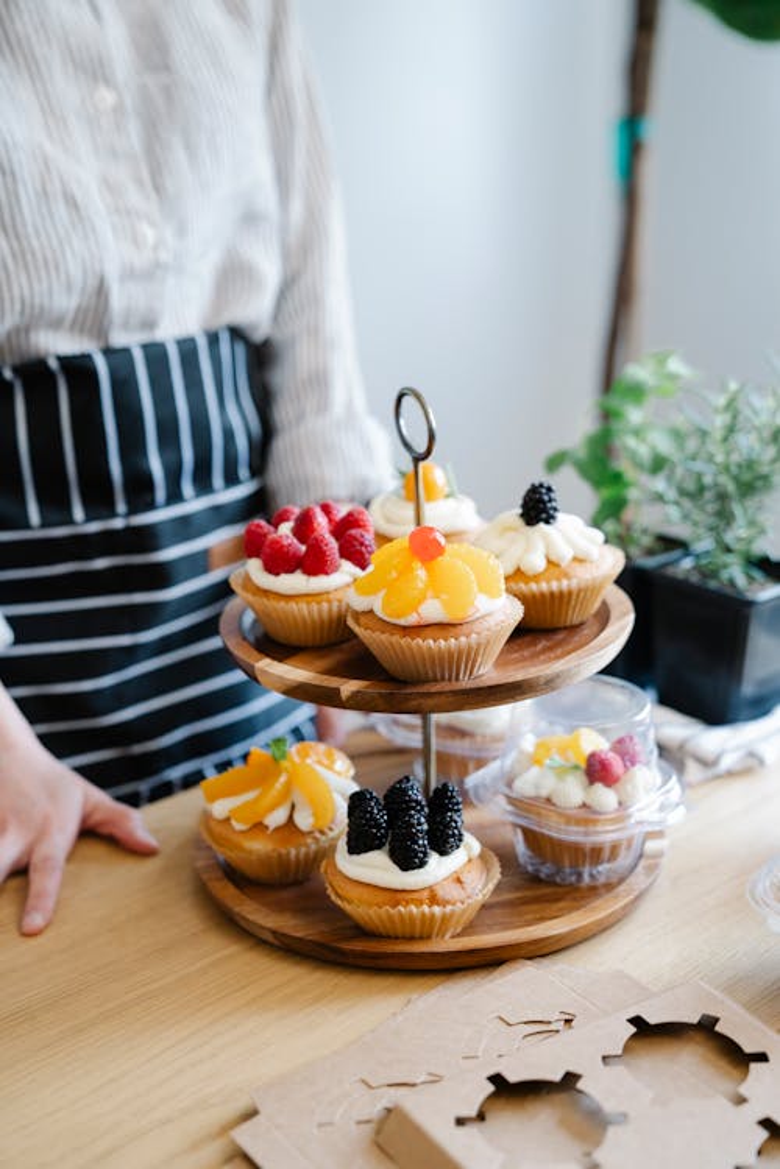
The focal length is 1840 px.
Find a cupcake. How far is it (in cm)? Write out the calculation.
Pixel: (409, 864)
Endpoints: (342, 837), (489, 895)
Span in the image = √((489 − 342)² + (895 − 837)²) = 158 px
Physical span ≈ 6.8 cm
Depth = focal length × physical span ÷ span in the image = 1840 × 6.8 ÷ 158 = 79.2 cm
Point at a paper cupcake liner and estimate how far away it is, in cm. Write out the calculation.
Pixel: (420, 914)
Endpoints: (356, 923), (487, 898)
Span in the image = √((487 − 356)² + (923 − 898)²) = 133 px
Physical span ≈ 5.8 cm
Depth = focal length × physical span ÷ span in the image = 1840 × 5.8 ÷ 133 = 80.2 cm
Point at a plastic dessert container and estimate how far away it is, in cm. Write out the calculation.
Pixel: (556, 812)
Endpoints: (553, 881), (616, 678)
Span in the image = √((616 − 553)² + (881 − 678)²) = 213 px
Physical span ≈ 9.8 cm
Depth = focal length × physical span ÷ span in the image = 1840 × 9.8 ÷ 213 = 84.7 cm
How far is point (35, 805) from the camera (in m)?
0.894
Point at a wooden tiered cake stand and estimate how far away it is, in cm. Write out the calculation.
Pixel: (373, 689)
Endpoints: (420, 395), (425, 965)
Span in the image = √((425 − 420)² + (965 − 395)²) = 570 px
Physical span ≈ 25.2 cm
Depth = focal length × physical span ÷ span in the image = 1840 × 25.2 ÷ 570 = 81.3 cm
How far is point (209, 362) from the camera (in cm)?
102.0
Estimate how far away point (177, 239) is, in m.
0.982
